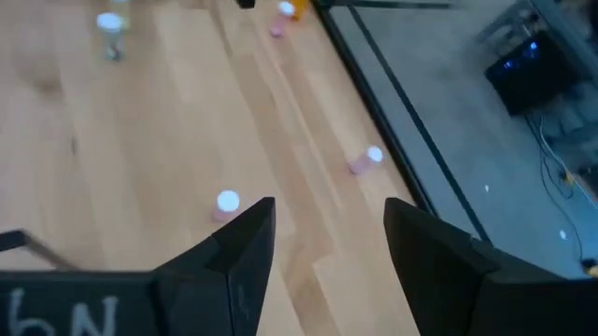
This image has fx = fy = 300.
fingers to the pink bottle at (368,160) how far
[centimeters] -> 38.6 cm away.
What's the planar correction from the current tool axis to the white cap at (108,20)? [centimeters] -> To line the gripper up with the white cap at (108,20) in its own frame, it should move 25.7 cm to the left and 9.7 cm up.
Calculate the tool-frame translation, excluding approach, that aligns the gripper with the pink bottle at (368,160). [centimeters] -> Go 10.2 cm to the right and 10.4 cm down.
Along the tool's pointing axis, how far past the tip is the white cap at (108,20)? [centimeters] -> 33.9 cm ahead.
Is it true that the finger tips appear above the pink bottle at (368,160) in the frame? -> No.
